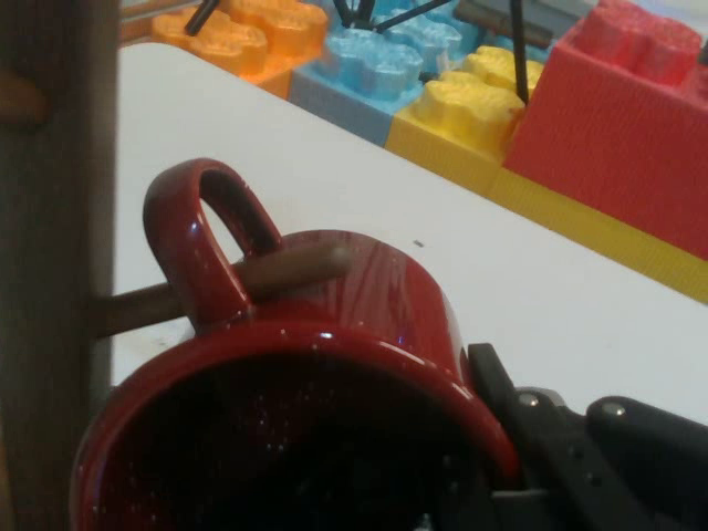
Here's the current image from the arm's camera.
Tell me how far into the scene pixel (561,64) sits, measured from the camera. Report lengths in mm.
roughly 703mm

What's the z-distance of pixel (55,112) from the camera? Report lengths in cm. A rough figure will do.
roughly 12cm

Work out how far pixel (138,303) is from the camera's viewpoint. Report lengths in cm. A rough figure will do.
roughly 16cm

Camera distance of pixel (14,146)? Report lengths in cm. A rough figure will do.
roughly 13cm

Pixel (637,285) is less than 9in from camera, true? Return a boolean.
false

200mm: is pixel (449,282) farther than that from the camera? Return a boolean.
true

